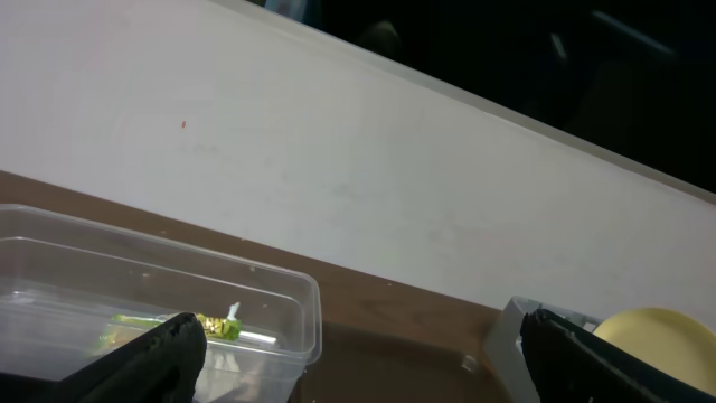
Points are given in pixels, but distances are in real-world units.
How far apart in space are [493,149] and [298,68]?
0.366 m

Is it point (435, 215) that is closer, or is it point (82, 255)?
point (82, 255)

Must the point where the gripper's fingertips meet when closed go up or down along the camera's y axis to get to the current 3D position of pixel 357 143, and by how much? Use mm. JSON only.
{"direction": "up", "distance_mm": 134}

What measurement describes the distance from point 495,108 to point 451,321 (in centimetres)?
38.9

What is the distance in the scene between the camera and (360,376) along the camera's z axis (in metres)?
0.452

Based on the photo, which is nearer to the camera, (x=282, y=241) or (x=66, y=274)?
(x=66, y=274)

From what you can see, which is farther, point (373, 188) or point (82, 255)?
point (373, 188)

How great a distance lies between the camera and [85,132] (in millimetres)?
575

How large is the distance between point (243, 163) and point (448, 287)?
0.462 m

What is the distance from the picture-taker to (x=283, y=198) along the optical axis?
25.30 inches

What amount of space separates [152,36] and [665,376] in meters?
0.662

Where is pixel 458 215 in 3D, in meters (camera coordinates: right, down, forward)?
(0.184, 0.025, 0.687)

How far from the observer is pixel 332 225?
66.8 centimetres

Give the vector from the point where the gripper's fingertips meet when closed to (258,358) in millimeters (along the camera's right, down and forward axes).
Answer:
(-83, 95, 202)

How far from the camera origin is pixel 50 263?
383mm

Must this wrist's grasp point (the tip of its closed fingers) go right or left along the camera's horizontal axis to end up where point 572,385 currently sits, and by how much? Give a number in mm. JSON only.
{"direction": "right", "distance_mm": 46}

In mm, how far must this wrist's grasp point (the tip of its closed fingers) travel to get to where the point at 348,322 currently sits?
476

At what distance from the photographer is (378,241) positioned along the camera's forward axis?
68.8cm

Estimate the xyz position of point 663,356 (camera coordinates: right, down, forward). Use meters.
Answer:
(0.427, 0.217, 0.506)

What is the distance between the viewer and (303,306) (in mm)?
405

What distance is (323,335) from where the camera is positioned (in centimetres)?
49.6

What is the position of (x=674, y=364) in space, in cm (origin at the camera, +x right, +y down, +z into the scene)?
(42.9, 22.1, 49.2)

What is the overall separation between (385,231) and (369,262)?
0.071m

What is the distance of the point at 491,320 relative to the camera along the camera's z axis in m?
0.716

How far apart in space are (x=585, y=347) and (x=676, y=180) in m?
0.886

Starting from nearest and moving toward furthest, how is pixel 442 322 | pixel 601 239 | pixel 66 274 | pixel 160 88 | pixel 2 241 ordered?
pixel 2 241
pixel 66 274
pixel 160 88
pixel 442 322
pixel 601 239

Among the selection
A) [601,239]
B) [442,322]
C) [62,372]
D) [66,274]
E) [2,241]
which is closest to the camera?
[62,372]
